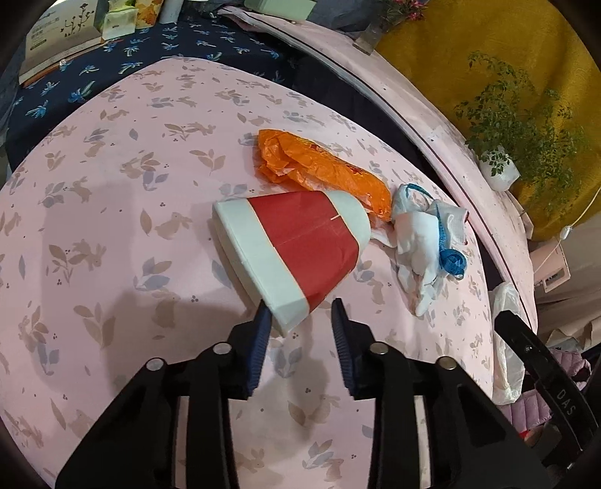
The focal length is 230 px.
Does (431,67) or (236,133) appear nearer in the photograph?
(236,133)

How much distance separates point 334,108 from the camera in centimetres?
57.9

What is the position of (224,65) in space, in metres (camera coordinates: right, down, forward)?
(-0.124, -0.287, 0.275)

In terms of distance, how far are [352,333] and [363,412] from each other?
10.6 centimetres

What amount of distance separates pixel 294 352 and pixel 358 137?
11.36 inches

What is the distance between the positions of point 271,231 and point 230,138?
0.133 m

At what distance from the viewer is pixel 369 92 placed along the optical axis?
38.9 centimetres

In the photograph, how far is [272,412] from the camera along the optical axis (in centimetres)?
11.4

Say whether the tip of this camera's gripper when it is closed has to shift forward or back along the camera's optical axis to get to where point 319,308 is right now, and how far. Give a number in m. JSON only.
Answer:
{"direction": "forward", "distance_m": 0.028}

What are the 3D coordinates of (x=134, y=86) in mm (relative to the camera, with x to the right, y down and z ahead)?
(-211, -199, 182)

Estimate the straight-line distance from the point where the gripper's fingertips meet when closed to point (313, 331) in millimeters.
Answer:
31

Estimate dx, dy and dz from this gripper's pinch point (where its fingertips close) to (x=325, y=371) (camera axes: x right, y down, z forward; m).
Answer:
(0.016, 0.051, 0.010)

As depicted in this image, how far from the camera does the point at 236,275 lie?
14.3 cm

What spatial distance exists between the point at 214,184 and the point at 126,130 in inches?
4.67

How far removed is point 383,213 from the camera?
20.4 centimetres

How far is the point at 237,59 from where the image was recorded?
366 millimetres

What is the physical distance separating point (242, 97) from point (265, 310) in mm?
259

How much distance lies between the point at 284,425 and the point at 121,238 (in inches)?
6.30

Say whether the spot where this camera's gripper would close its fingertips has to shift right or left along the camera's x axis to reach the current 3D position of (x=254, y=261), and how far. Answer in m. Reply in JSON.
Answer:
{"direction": "left", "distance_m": 0.023}

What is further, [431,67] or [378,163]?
[431,67]

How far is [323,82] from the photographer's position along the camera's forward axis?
0.539 meters

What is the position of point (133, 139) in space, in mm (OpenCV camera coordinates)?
(-152, -95, 153)

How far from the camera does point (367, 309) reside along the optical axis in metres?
0.178

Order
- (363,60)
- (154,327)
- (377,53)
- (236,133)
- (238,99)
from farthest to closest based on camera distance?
(377,53) > (363,60) > (238,99) > (236,133) > (154,327)

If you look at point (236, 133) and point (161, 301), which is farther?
point (236, 133)

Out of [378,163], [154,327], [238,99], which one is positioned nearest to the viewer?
[154,327]

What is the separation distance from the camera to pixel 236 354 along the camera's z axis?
2.93 inches
